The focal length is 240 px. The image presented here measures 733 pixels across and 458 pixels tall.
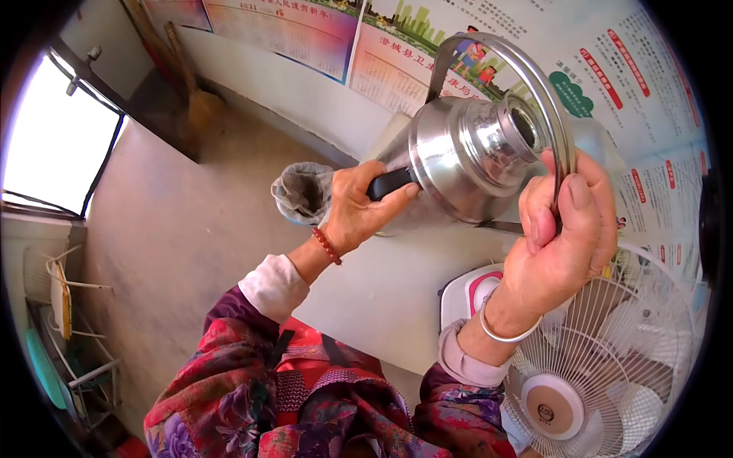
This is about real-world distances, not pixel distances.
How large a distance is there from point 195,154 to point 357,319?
3.999ft

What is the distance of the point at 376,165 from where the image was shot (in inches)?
8.91

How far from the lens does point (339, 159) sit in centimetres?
115.1

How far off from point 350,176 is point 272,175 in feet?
3.420

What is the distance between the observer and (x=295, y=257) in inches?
10.63

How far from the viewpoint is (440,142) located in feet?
0.632

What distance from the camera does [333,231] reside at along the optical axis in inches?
10.04

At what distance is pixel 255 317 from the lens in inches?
9.53

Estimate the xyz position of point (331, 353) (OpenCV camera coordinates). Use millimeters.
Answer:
(-60, 258, 434)

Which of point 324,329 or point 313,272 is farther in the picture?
point 324,329

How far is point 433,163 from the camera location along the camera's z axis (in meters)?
0.200

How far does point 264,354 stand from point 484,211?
29.9 centimetres

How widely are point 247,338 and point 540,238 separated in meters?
0.282

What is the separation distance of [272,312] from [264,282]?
0.039 metres

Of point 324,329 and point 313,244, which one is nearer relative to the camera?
point 313,244

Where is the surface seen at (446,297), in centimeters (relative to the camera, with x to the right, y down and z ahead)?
(19.6, 15.7, 49.4)

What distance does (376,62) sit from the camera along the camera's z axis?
1.381ft

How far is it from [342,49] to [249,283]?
1.699 feet

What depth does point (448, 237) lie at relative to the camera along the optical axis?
514 mm

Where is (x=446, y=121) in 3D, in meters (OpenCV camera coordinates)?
(0.079, -0.099, 0.189)
